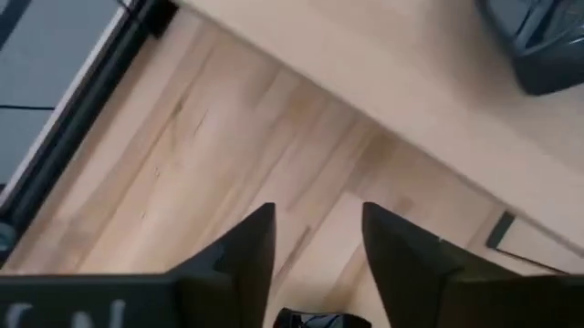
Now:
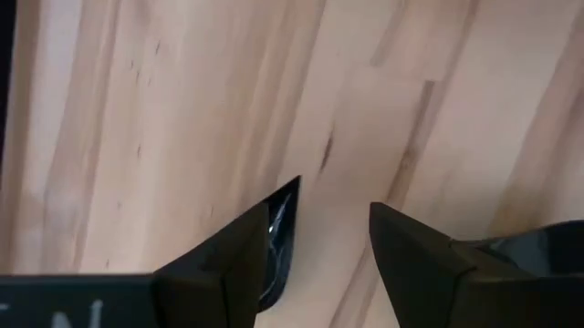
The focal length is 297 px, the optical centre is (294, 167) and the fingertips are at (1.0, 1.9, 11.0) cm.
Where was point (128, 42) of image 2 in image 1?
[158, 156]
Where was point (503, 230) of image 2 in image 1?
[328, 305]
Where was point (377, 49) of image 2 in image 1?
[289, 203]
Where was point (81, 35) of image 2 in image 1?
[133, 141]
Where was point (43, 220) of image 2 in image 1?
[62, 238]
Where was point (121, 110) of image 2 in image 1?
[141, 190]
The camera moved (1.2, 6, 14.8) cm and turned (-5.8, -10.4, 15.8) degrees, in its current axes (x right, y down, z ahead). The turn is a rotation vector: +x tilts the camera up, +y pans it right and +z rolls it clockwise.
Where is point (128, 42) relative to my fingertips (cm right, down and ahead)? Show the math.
Same point in image 1: (158, 156)
Lens distortion: small
Corrected for the turn = (158, 156) rotated by (5.8, 10.4, -15.8) degrees = (216, 156)
Disparity in y = 156 − 42 = 114 px
Pixels from centre = 156 − 167 = -11 px
Depth = (focal length × move down − pixels from centre × move ahead) / disparity = (297 × 6 − (-11) × 14.8) / 114 = (1782 − (-162.8)) / 114 = 1944.8 / 114 = 17.1 cm
Right of the camera ≈ -9.7 cm
Down from the camera ≈ -7.3 cm
From the fingertips = (right, down, depth) − fingertips = (-9.7, -7.3, 17.1) − (1.0, 1.9, 11.0) = (-10.7, -9.2, 6.1) cm
If I closed now, would that point be between the fingertips? no
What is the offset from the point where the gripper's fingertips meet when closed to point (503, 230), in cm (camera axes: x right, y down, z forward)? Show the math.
Same point in image 1: (328, 305)
Lens distortion: small
Corrected for the turn = (328, 305) rotated by (5.8, 10.4, -15.8) degrees = (415, 254)
Disparity in x = 415 − 503 = -88 px
Pixels from centre = 415 − 294 = 121 px
Depth = (focal length × move right − pixels from centre × move ahead) / disparity = (297 × 1.2 − 121 × 14.8) / (-88) = (356.4 − 1790.8) / (-88) = -1434.4 / (-88) = 16.3 cm
Right of the camera ≈ 11.7 cm
Down from the camera ≈ 3.5 cm
From the fingertips = (right, down, depth) − fingertips = (11.7, 3.5, 16.3) − (1.0, 1.9, 11.0) = (10.7, 1.6, 5.3) cm
If I closed now, would that point be between the fingertips? no
